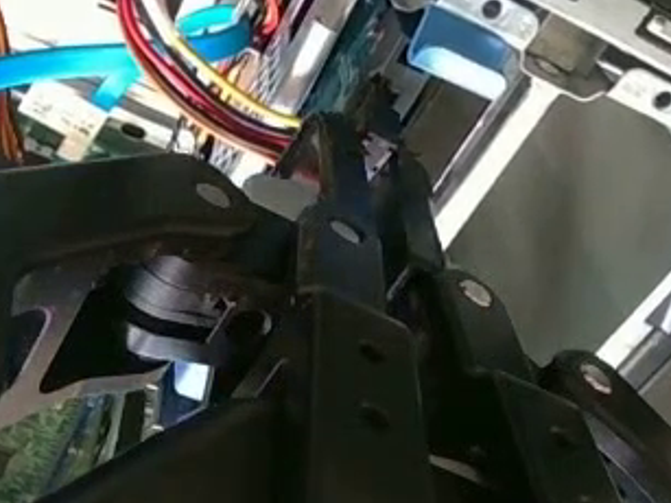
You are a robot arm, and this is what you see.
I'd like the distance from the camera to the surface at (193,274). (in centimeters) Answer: Around 10.6 cm.
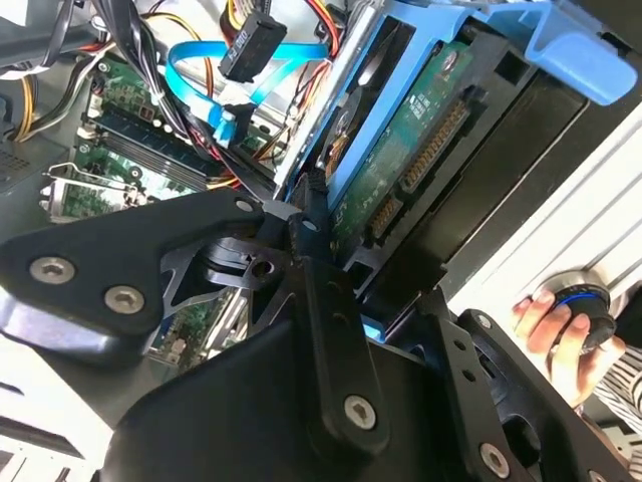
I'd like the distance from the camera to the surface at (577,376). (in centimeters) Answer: Around 40.8 cm.
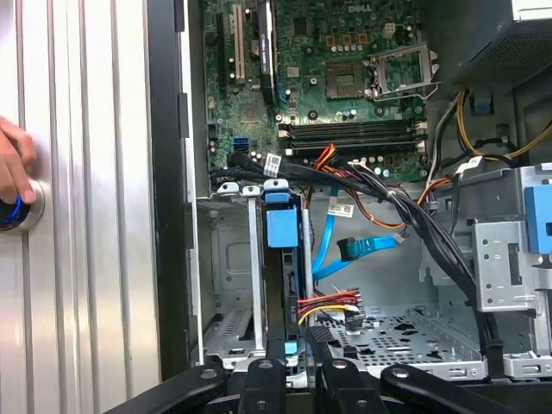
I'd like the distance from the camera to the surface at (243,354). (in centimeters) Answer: Around 24.2 cm.
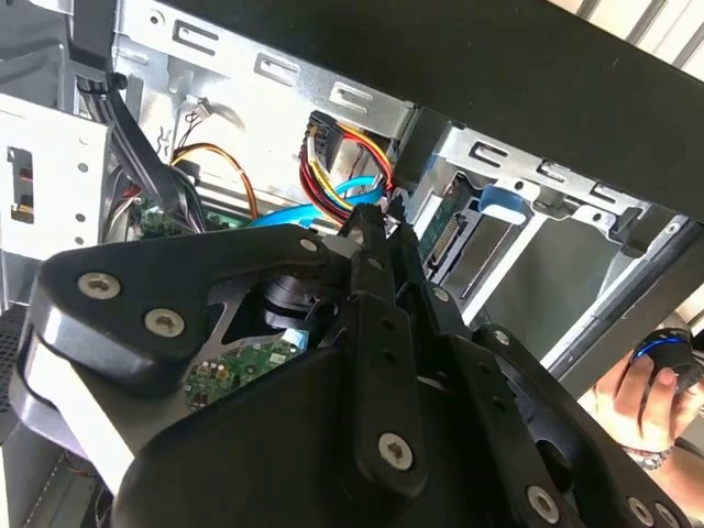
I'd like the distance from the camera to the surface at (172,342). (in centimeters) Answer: Around 6.8 cm.
